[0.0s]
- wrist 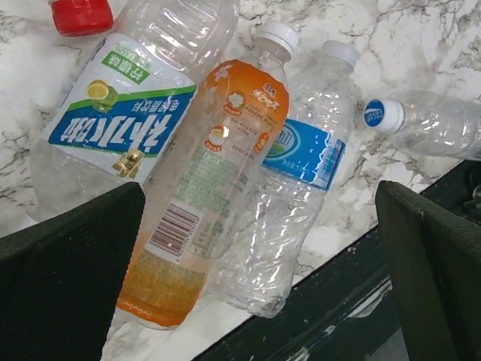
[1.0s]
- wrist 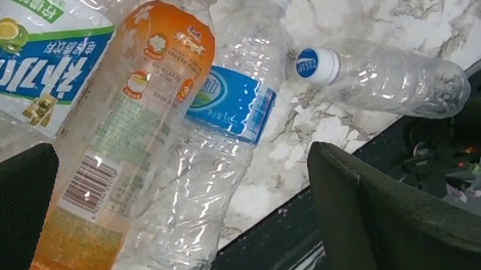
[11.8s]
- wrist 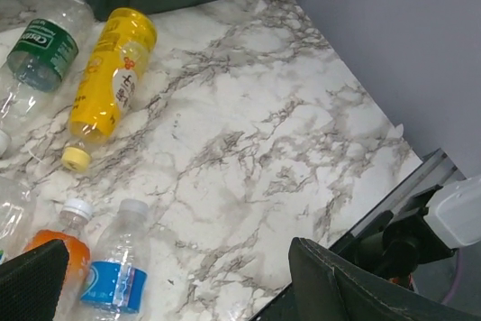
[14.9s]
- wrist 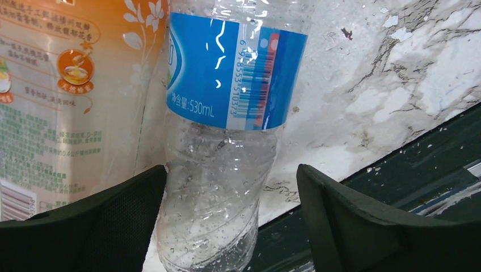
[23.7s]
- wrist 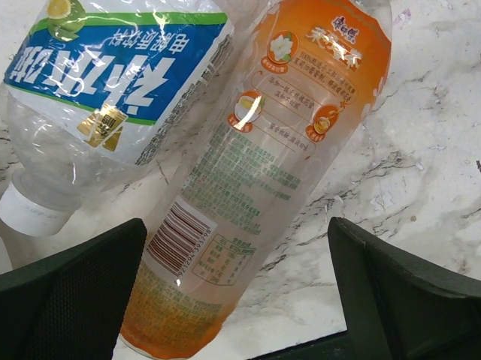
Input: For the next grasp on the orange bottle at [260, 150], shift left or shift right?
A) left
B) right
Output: B
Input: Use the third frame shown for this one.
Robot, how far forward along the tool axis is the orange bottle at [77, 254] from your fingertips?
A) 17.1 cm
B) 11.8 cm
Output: B
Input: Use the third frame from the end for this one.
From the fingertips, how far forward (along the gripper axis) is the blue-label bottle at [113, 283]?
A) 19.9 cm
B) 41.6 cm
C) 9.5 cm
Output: C
